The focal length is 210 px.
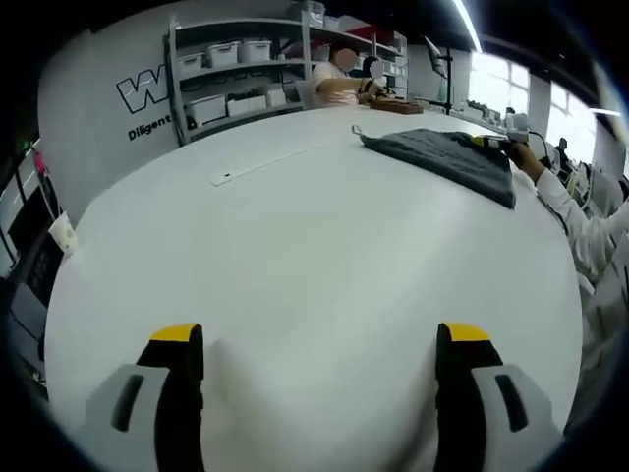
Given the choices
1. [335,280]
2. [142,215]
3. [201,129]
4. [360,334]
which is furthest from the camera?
[201,129]

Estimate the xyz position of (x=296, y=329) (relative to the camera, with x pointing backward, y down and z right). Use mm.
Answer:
(-131, 65, -15)

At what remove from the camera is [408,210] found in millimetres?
230

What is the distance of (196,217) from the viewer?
245 millimetres

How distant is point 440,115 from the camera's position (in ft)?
3.943

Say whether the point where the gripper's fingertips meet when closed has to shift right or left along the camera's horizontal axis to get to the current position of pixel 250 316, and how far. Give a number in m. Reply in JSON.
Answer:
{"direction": "left", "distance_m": 0.048}

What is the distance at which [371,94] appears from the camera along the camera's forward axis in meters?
1.102

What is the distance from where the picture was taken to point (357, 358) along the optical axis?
11.3cm

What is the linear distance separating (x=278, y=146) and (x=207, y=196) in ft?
0.793

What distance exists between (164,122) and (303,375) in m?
2.632

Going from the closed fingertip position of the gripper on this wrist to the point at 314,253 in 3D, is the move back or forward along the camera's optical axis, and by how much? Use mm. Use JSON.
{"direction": "forward", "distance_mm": 63}

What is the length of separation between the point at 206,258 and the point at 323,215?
134 millimetres

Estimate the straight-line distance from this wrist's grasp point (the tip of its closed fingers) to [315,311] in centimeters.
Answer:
1.9

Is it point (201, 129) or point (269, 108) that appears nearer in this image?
point (201, 129)

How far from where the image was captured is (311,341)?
0.124 metres

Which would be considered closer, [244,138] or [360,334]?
[360,334]

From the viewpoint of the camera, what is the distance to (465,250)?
0.175 meters

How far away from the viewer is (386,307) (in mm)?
140

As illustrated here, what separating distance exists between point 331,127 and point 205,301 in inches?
24.53

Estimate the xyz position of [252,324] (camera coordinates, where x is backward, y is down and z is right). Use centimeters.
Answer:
(-13.4, 6.4, -4.8)

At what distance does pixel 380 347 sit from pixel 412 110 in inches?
51.17

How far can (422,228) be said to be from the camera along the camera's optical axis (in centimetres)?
20.5

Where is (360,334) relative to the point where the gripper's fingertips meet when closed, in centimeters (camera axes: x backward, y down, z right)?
(-0.2, 1.6, 3.0)

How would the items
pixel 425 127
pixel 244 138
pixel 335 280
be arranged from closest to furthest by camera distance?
pixel 335 280 → pixel 244 138 → pixel 425 127

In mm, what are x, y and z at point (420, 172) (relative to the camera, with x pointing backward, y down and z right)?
(-317, -109, 176)

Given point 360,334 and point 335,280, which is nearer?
point 360,334

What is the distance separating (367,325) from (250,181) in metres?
0.278
